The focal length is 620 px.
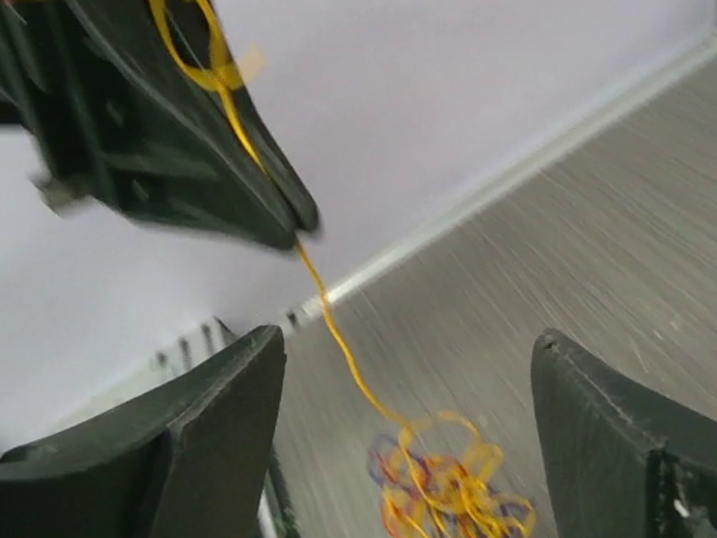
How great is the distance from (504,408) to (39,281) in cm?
46.7

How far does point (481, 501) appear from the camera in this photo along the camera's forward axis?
0.435 m

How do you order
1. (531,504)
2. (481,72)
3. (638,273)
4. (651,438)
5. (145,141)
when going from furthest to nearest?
(481,72)
(638,273)
(531,504)
(145,141)
(651,438)

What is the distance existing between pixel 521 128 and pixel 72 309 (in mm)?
534

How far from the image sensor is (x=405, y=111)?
0.667m

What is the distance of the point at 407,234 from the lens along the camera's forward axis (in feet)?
2.382

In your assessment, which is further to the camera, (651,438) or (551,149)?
(551,149)

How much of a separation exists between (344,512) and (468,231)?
0.300m

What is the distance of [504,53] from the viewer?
26.31 inches

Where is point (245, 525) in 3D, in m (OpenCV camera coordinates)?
(-0.021, 0.049, 0.122)

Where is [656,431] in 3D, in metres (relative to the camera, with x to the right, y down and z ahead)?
(0.040, 0.022, 0.080)

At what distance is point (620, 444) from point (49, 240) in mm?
632

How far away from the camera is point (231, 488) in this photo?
0.111 meters

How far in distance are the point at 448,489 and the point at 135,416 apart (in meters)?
0.398

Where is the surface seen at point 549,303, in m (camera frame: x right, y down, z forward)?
(0.166, 0.030, 0.523)

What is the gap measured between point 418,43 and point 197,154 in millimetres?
475

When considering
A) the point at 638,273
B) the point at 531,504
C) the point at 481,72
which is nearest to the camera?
the point at 531,504

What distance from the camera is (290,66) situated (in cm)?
60.3

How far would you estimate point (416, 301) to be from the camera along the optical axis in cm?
60.0

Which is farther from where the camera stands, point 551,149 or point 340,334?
point 551,149

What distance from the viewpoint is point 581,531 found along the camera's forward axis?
103 millimetres

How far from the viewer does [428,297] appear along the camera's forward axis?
597 millimetres

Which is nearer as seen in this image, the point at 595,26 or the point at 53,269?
the point at 53,269
